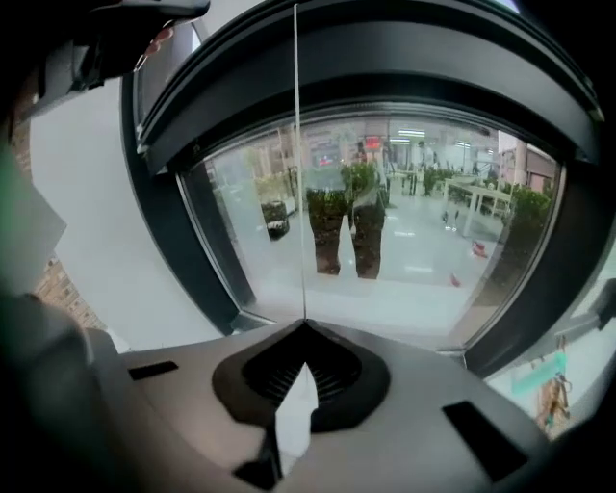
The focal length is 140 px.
the depth at the surface at column 234, row 313? In m, please.
0.546 m.

The surface at column 198, row 191 further away than the surface at column 239, row 220?
Nope.

Tell me the distance from the camera to the surface at column 258, row 296. In m, please.
0.609 m.

For this image, is the surface at column 254, row 297 less than 0.36 m away from the camera?
Nope.

So how far away from us is the surface at column 217, row 296 in this picture? In m, please.
0.473 m.

Is the surface at column 221, row 268 more than 1 m from where the picture was taken?
Nope.

If I drew a straight line from the surface at column 254, row 297 to the surface at column 258, row 296, how long would it be? In m, please.
0.018 m.

